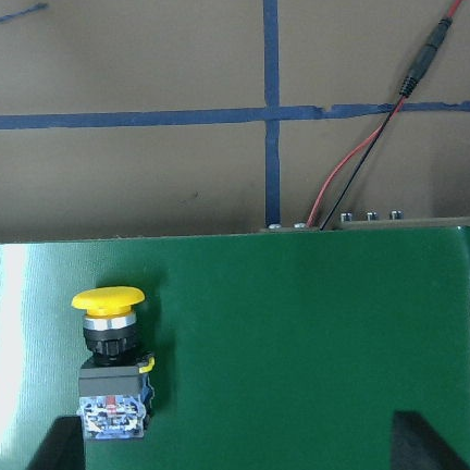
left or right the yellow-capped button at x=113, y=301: left
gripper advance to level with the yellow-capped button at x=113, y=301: 113 millimetres
